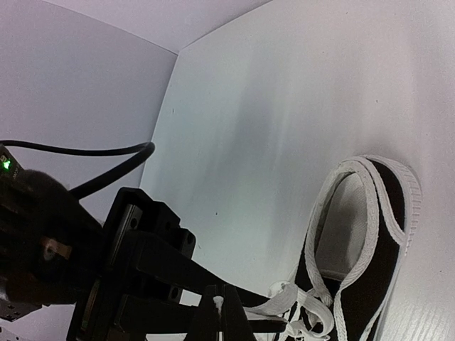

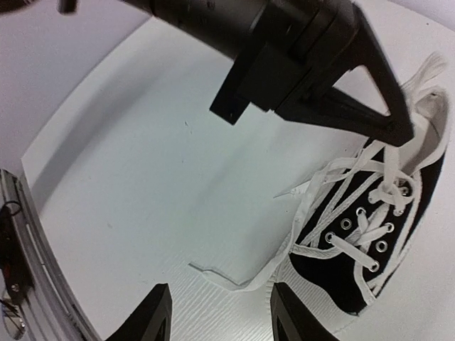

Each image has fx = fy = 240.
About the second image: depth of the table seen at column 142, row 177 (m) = 0.292
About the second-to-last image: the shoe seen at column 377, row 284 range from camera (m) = 0.116
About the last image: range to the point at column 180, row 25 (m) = 0.104
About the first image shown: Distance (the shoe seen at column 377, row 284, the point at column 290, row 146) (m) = 0.181
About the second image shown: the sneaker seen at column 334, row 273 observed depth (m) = 0.158
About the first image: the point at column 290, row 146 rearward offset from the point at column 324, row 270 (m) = 0.103
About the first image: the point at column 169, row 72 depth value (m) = 0.642
